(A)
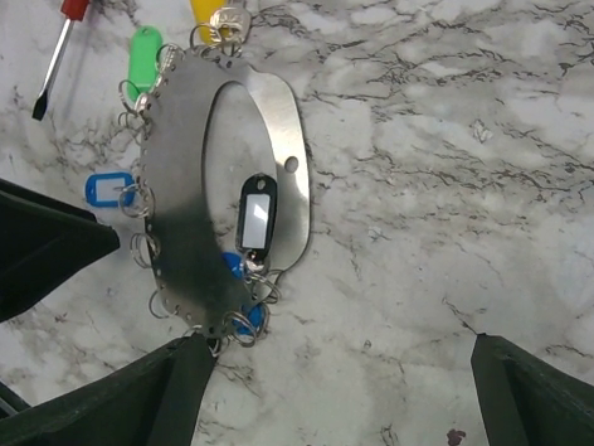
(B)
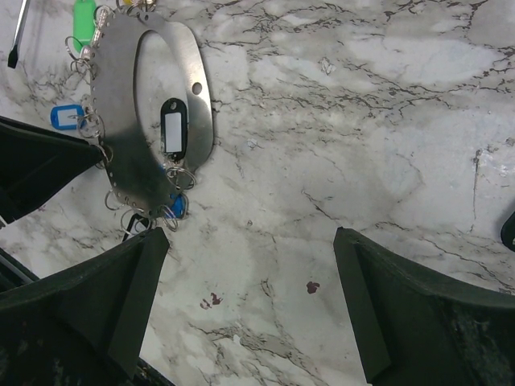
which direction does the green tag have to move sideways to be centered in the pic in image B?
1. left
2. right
2.
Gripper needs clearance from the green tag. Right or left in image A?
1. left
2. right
2.
